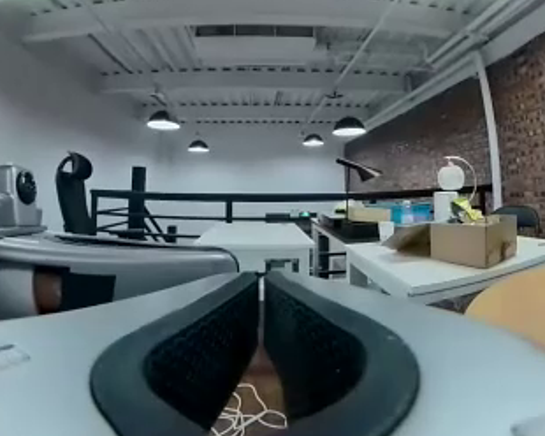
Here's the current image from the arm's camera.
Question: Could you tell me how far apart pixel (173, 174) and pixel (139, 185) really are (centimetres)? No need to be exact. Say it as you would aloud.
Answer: One hundred seventy-six centimetres

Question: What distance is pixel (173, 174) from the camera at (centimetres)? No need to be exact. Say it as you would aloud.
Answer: Five hundred seven centimetres

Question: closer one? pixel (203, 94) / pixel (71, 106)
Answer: Pixel (71, 106)

